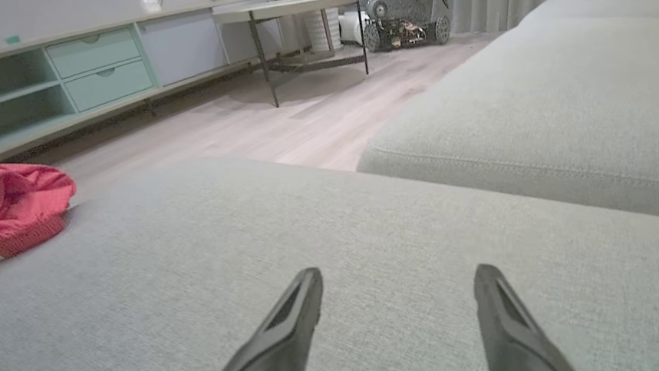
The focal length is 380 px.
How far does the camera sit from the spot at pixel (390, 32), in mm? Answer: It's roughly 3171 mm from the lens.
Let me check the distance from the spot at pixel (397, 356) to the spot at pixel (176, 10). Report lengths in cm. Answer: Somewhere around 247.7 cm.
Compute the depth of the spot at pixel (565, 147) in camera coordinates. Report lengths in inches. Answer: The spot at pixel (565, 147) sits about 17.2 in away.
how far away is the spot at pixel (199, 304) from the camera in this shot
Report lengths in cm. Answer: Its depth is about 26.2 cm.
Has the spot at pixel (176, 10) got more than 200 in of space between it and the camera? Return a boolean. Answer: False
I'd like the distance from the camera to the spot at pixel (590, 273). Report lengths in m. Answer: Close to 0.207 m.
